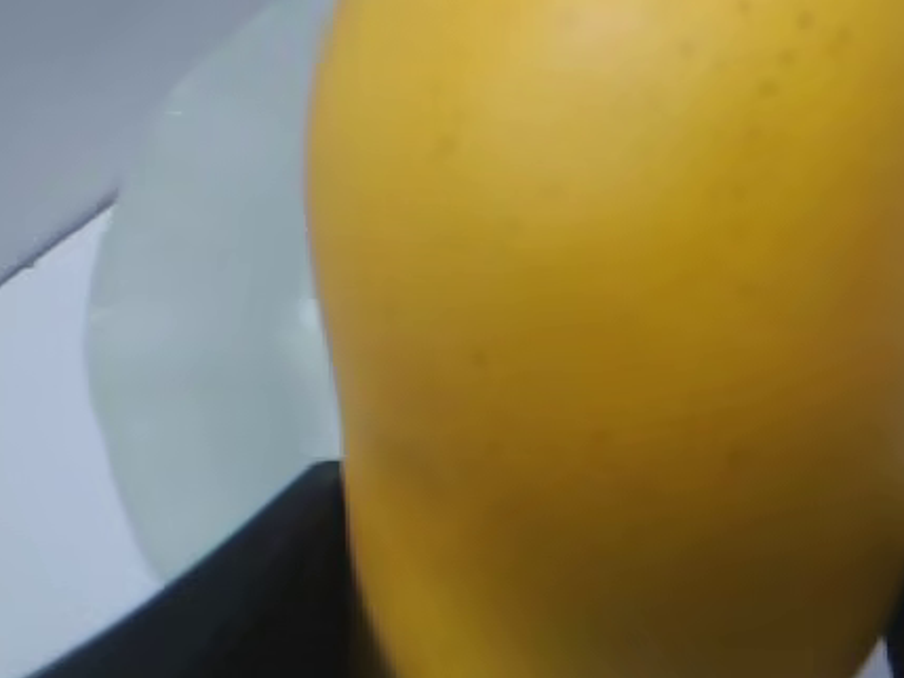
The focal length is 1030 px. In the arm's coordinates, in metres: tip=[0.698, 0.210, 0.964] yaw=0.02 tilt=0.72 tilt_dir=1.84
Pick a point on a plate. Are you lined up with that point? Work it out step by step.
Plate: at (205, 342)
Spot straight below the gripper: (626, 564)
Offset right in the image ≈ -0.163 m
Offset up in the image ≈ 0.072 m
Image right, in the arm's axes = (cos(yaw), sin(yaw)) = (cos(0.02), sin(0.02)) = (1.000, 0.020)
Image up, in the arm's axes = (-sin(yaw), cos(yaw)) = (-0.020, 1.000)
Move = offset right * image right + offset up * image up = -0.163 * (1.000, 0.020) + 0.072 * (-0.020, 1.000) = (-0.164, 0.069) m
New position = tip + move = (0.698, 0.210) + (-0.164, 0.069) = (0.534, 0.279) m
Distance to move = sqrt((-0.164)^2 + 0.069^2) = 0.178 m
Lined up (within 0.02 m)? 0.178 >= 0.02, so no
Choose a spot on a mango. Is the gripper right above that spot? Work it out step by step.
Mango: at (645, 260)
Spot straight below the gripper: (626, 564)
Offset right in the image ≈ 0.013 m
Offset up in the image ≈ 0.018 m
Image right, in the arm's axes = (cos(yaw), sin(yaw)) = (cos(0.02), sin(0.02)) = (1.000, 0.020)
Image up, in the arm's axes = (-sin(yaw), cos(yaw)) = (-0.020, 1.000)
Move = offset right * image right + offset up * image up = 0.013 * (1.000, 0.020) + 0.018 * (-0.020, 1.000) = (0.013, 0.018) m
New position = tip + move = (0.698, 0.210) + (0.013, 0.018) = (0.711, 0.228) m
Distance to move = sqrt(0.013^2 + 0.018^2) = 0.022 m
Lined up (within 0.02 m)? 0.022 >= 0.02, so no
